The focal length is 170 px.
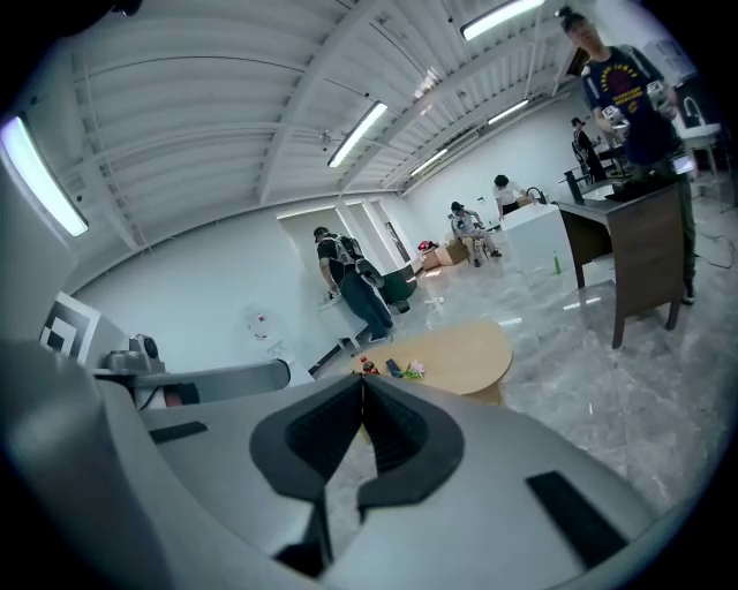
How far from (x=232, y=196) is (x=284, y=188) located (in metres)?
0.927

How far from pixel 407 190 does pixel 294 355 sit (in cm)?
512.7

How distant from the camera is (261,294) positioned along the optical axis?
2295 mm

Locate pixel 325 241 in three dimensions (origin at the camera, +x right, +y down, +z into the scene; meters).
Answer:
(-0.530, -0.634, 2.196)

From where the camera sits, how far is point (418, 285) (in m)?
3.918

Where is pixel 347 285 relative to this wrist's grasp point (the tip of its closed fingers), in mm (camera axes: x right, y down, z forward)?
(-241, -117, 2177)

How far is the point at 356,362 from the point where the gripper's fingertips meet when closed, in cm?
115.6

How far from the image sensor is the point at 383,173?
4.178 metres

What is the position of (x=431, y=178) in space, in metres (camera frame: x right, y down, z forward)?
(1.898, -3.261, 4.397)

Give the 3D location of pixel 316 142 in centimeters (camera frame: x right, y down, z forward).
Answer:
(-72.1, -213.9, 202.8)

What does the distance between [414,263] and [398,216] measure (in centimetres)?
150.2

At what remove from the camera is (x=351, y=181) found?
338.8cm

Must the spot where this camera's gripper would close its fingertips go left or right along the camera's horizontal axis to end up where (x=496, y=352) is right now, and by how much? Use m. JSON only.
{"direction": "right", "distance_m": 0.532}

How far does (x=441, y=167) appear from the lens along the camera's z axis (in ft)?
13.206

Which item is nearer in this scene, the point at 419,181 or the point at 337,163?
the point at 337,163

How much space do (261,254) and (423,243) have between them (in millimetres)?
3926

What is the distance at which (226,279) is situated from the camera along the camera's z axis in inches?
80.09

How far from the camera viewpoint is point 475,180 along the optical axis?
3.765 metres

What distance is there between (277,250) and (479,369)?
2919mm

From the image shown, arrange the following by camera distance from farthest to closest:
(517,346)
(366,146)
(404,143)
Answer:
1. (404,143)
2. (366,146)
3. (517,346)

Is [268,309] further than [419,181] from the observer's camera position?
No

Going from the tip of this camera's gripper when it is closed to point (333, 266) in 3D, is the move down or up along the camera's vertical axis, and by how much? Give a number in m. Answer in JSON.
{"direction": "up", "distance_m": 0.362}

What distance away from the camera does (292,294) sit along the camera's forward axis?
2.588m

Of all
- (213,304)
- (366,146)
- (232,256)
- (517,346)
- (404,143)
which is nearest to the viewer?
(517,346)

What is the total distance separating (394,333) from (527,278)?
178.8 cm

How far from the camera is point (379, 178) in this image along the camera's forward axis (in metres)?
4.382

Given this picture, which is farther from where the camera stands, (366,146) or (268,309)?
(366,146)
